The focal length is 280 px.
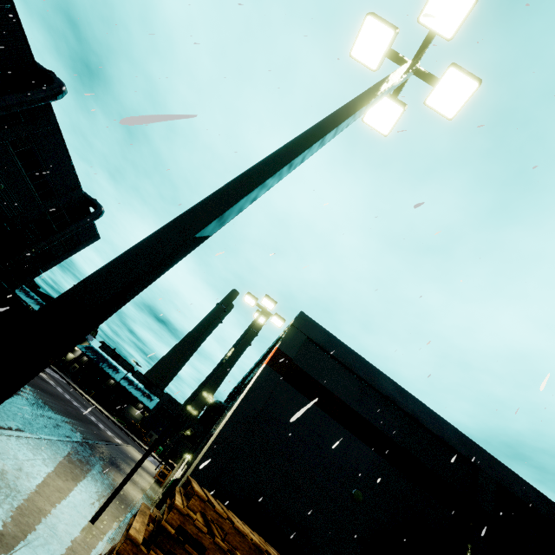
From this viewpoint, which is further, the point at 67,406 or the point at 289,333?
the point at 67,406

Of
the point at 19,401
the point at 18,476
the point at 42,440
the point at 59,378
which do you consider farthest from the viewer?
the point at 59,378

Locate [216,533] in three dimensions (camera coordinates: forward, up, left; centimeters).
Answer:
(346, -319, 76)

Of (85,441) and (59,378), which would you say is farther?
(59,378)

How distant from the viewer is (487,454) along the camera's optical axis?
13.6 metres

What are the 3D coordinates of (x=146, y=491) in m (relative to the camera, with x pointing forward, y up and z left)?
(18.83, -14.50, 8.91)

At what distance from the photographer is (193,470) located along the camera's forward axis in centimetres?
998

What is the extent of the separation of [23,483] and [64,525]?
167 cm

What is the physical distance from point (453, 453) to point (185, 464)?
16049 mm

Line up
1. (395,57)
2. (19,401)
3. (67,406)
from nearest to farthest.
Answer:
(395,57) → (19,401) → (67,406)

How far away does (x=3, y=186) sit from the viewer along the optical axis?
23766 millimetres

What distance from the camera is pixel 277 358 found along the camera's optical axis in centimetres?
1301

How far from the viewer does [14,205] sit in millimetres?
25500

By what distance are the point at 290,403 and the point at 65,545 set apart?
26.5 ft

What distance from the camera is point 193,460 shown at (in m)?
15.8

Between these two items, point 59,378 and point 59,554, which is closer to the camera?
point 59,554

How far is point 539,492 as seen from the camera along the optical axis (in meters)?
13.3

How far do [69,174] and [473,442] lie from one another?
38.6 m

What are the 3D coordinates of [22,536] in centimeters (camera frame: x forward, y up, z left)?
(587, -547, 540)

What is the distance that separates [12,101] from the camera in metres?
19.3

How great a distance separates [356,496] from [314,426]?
2923mm

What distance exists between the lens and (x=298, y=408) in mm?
12344

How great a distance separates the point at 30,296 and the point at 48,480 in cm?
7782
